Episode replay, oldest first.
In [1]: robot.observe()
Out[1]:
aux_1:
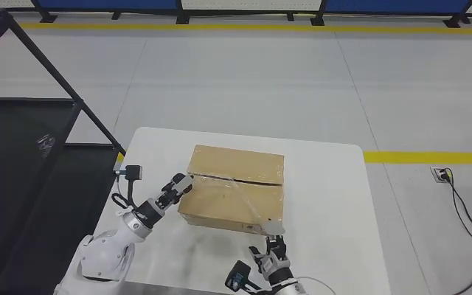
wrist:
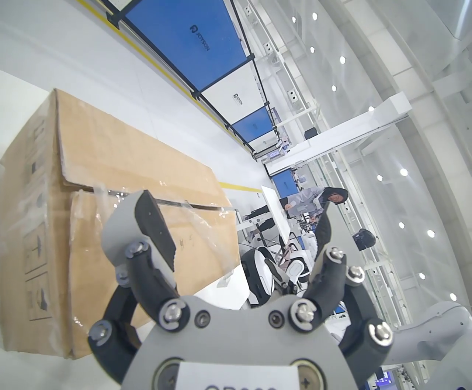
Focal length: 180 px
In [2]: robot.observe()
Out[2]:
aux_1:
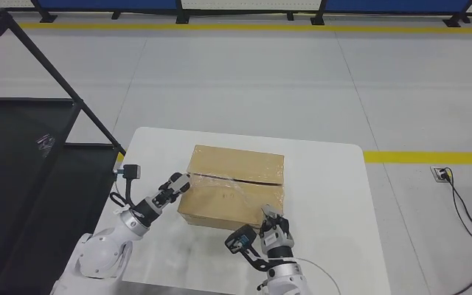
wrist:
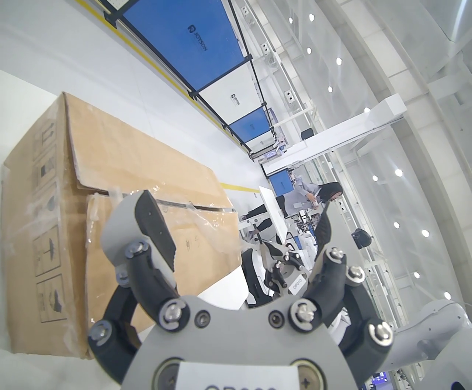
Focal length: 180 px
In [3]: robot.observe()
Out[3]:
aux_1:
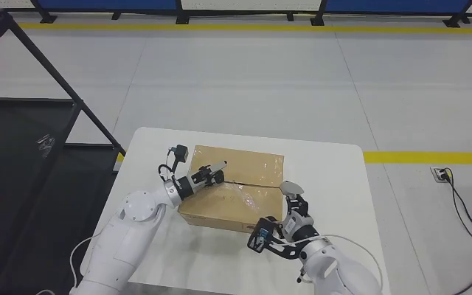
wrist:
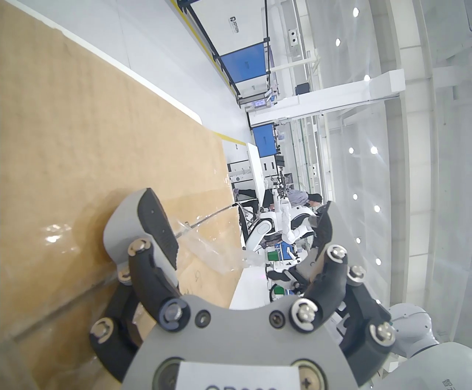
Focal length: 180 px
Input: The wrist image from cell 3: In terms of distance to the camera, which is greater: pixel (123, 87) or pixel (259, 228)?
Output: I'd go with pixel (259, 228).
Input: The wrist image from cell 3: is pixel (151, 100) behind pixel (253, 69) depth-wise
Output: No
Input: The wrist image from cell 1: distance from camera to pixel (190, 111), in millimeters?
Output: That's 2660 mm.
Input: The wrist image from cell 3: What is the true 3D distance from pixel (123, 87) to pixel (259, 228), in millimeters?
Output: It comes to 1981 mm.
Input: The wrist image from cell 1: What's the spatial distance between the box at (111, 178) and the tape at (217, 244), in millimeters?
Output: Close to 204 mm.
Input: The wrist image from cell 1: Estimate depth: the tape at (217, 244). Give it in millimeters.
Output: 323 mm.
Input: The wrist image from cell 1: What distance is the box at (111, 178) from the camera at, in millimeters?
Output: Estimated at 177 mm.
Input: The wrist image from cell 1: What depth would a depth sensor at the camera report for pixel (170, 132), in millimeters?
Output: That's 1875 mm.
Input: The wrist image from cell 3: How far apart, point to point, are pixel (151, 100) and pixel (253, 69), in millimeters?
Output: It comes to 5069 mm.
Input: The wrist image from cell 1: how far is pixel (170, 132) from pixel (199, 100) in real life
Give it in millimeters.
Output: Close to 1714 mm.
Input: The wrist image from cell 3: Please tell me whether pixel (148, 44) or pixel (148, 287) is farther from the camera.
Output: Pixel (148, 44) is deeper.
